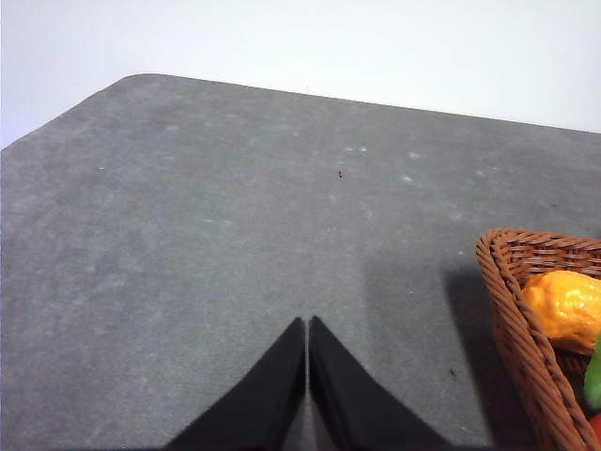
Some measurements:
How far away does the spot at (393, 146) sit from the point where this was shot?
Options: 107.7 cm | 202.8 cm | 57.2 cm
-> 57.2 cm
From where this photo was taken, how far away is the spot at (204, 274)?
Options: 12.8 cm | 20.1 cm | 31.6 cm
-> 31.6 cm
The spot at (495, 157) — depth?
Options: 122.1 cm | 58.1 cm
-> 58.1 cm
